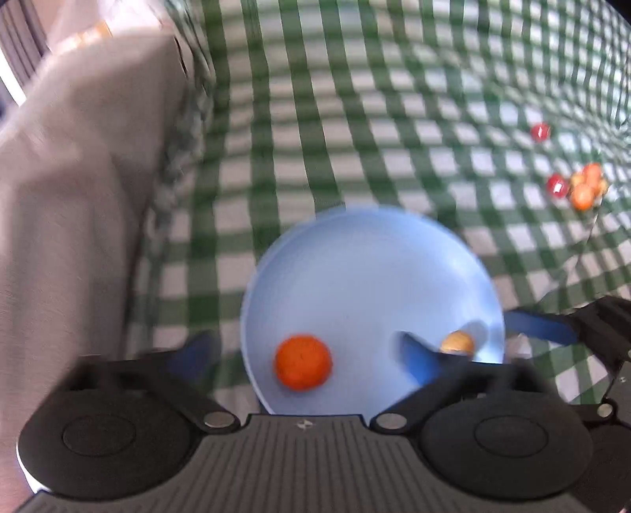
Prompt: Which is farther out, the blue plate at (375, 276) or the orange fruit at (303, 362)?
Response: the blue plate

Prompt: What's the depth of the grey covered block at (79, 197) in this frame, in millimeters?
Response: approx. 146 millimeters

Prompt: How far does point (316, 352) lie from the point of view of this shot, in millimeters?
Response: approx. 175 millimeters

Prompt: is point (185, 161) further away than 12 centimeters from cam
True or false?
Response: true

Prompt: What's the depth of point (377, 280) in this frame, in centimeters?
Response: approx. 22.3 centimeters

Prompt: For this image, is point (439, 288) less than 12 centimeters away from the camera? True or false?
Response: false

